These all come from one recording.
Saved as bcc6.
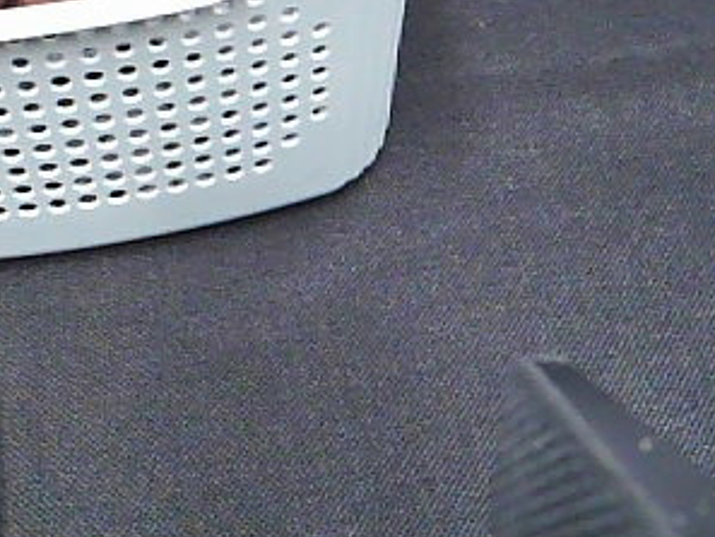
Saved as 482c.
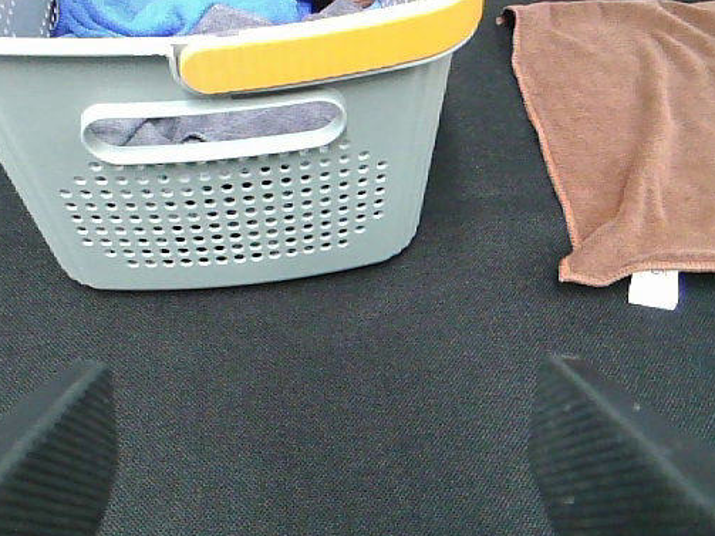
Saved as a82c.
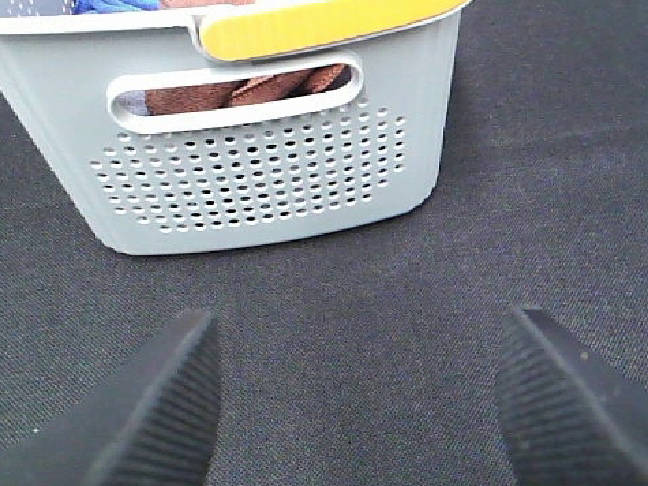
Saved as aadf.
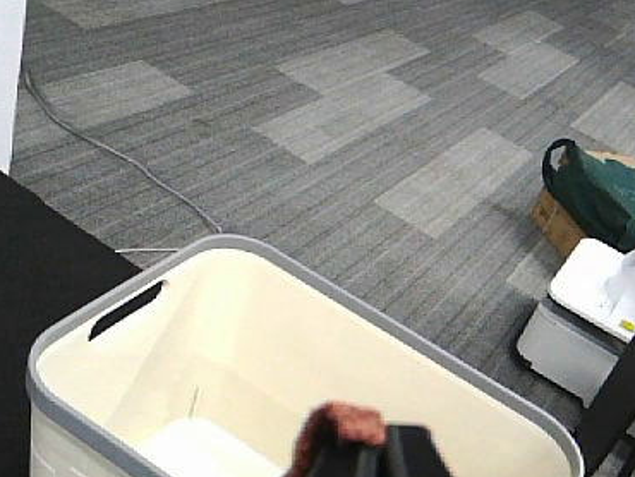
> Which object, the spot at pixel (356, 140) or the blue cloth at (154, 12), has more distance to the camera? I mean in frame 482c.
the blue cloth at (154, 12)
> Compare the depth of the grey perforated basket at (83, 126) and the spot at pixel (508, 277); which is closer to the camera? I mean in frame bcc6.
the grey perforated basket at (83, 126)
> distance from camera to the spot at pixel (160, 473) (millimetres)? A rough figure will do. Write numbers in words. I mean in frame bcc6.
three hundred eighty-two millimetres
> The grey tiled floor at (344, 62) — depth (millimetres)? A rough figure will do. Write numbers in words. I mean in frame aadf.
three thousand six hundred thirty-three millimetres
